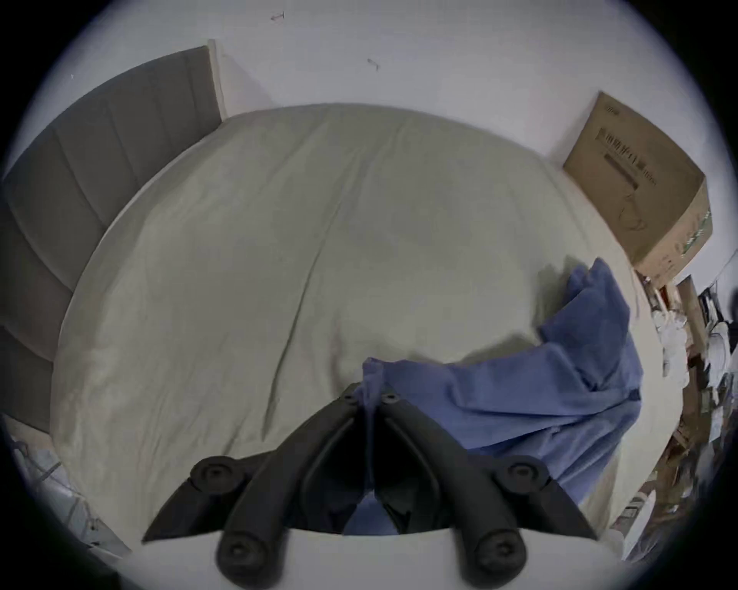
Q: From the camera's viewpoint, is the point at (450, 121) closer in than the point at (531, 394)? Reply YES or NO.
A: NO
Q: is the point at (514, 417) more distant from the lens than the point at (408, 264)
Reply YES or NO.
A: NO
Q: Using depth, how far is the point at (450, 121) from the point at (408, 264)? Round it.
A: 0.72 m
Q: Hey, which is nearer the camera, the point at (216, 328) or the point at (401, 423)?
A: the point at (401, 423)
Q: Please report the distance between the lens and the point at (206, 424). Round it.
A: 0.13 m
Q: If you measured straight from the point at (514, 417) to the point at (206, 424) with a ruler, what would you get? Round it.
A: 0.26 m
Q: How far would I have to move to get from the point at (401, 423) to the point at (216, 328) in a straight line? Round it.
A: 0.19 m
